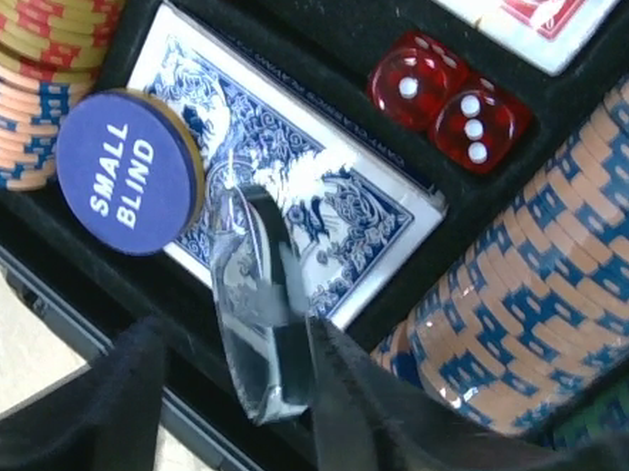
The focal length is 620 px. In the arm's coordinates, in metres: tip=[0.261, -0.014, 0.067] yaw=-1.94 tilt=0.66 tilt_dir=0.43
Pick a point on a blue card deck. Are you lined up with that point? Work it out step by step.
Blue card deck: at (299, 184)
Where the gripper would land if lowered straight down: (237, 336)
Error right in the picture ~ 0.002 m
Error up in the picture ~ 0.031 m
Picture right, in the arm's axes = (cos(yaw), sin(yaw)) = (cos(-1.94), sin(-1.94)) = (-0.361, -0.933)
Picture up, in the arm's axes = (-sin(yaw), cos(yaw)) = (0.933, -0.361)
Move = error right * picture right + error up * picture up = 0.002 * (-0.361, -0.933) + 0.031 * (0.933, -0.361) = (0.028, -0.013) m
Goal = tip + move = (0.261, -0.014) + (0.028, -0.013) = (0.289, -0.027) m
Distance to move = sqrt(0.028**2 + (-0.013)**2) = 0.031 m
Lined up (within 0.02 m)? 0.031 >= 0.02, so no
